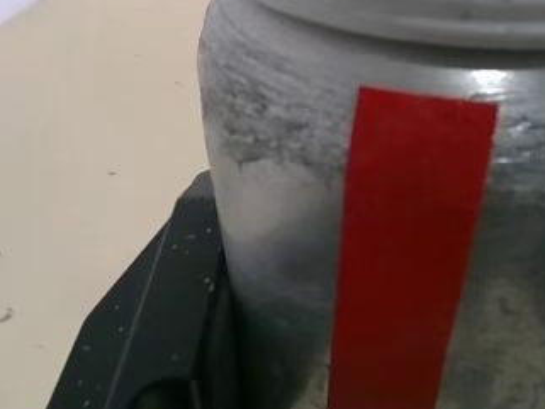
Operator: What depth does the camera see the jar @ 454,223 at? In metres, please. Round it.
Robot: roughly 0.05 metres
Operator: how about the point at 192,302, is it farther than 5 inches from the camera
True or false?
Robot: false
